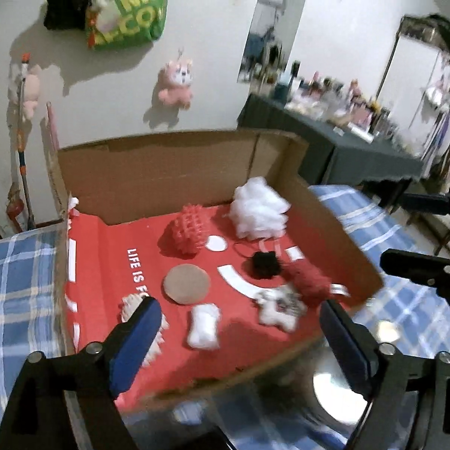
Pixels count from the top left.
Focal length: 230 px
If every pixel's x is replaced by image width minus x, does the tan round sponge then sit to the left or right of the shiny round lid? right
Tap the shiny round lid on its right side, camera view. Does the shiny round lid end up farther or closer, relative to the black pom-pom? closer
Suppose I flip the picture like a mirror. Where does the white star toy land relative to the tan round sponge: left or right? left
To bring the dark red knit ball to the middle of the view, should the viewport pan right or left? right
